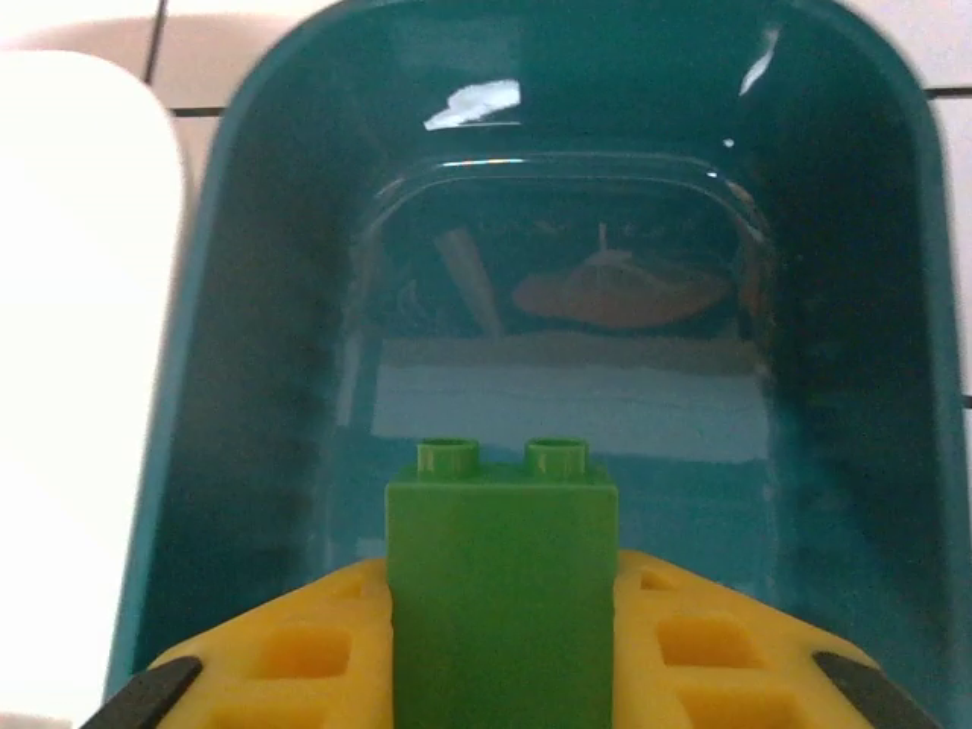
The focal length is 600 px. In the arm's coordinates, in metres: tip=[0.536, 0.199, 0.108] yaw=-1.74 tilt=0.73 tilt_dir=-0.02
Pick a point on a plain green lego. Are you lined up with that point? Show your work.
Plain green lego: at (501, 594)
Going straight down, the gripper lands at: (498, 592)
Gap right in the picture ~ 0.002 m
Gap up in the picture ~ 0.001 m
Picture right, in the arm's axes = (cos(yaw), sin(yaw)) = (cos(-1.74), sin(-1.74)) = (-0.168, -0.986)
Picture up, in the arm's axes = (-sin(yaw), cos(yaw)) = (0.986, -0.168)
Move = gap right * picture right + gap up * picture up = 0.002 * (-0.168, -0.986) + 0.001 * (0.986, -0.168) = (0.001, -0.002) m
Goal = tip + move = (0.536, 0.199) + (0.001, -0.002) = (0.537, 0.197) m
Length of the move = sqrt(0.001**2 + (-0.002)**2) = 0.002 m
Lined up (within 0.02 m)? 0.002 < 0.02, so yes
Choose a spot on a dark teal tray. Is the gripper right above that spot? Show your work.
Dark teal tray: at (230, 381)
Going straight down, the gripper lands at: (498, 592)
Gap right in the picture ~ -0.073 m
Gap up in the picture ~ 0.046 m
Picture right, in the arm's axes = (cos(yaw), sin(yaw)) = (cos(-1.74), sin(-1.74)) = (-0.168, -0.986)
Picture up, in the arm's axes = (-sin(yaw), cos(yaw)) = (0.986, -0.168)
Move = gap right * picture right + gap up * picture up = -0.073 * (-0.168, -0.986) + 0.046 * (0.986, -0.168) = (0.058, 0.064) m
Goal = tip + move = (0.536, 0.199) + (0.058, 0.064) = (0.594, 0.263) m
Length of the move = sqrt(0.058**2 + 0.064**2) = 0.086 m
Lined up (within 0.02 m)? 0.086 >= 0.02, so no
